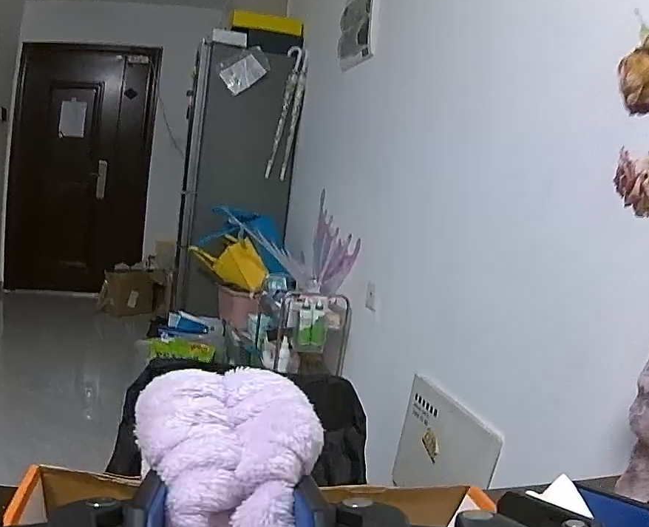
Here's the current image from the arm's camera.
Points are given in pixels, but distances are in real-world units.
[INFO] pixel (226, 132) distance from pixel (209, 69): 35 cm
[INFO] estimated 3D distance, pixel (11, 245) to pixel (381, 80): 356 cm
[INFO] pixel (53, 189) distance from lens: 415 cm
